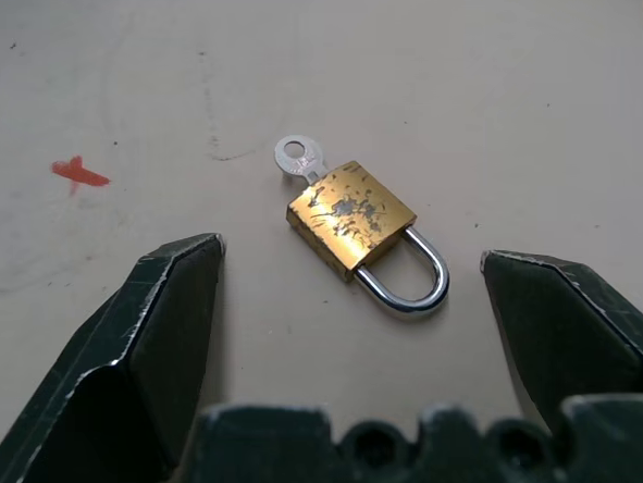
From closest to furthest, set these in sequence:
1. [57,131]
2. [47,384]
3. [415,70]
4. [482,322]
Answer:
[47,384], [482,322], [57,131], [415,70]

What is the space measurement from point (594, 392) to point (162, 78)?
0.138m

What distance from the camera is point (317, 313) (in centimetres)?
10.2

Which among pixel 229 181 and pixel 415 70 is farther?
pixel 415 70

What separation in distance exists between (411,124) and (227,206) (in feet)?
0.203

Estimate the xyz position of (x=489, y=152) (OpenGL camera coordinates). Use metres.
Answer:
(0.051, 0.027, -0.130)

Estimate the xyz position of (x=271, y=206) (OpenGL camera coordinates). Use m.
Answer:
(-0.013, 0.010, -0.115)

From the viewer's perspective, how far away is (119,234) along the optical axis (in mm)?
109

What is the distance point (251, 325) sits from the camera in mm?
99

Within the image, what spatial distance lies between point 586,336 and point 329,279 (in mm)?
56

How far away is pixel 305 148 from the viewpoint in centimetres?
12.2

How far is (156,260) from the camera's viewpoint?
7.6 cm

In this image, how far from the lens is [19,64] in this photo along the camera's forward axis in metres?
0.134

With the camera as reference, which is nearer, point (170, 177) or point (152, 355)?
point (152, 355)

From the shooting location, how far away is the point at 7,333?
3.73 inches

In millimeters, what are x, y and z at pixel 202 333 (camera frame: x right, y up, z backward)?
(-25, -19, -91)

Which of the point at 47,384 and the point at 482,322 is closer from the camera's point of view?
the point at 47,384

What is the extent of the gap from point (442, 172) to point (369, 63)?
4.9cm

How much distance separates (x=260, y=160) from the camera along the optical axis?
0.123 metres

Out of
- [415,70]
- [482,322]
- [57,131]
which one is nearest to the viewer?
[482,322]

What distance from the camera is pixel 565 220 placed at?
0.119 metres

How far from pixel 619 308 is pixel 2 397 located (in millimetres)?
115

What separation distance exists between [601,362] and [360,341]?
0.158 ft
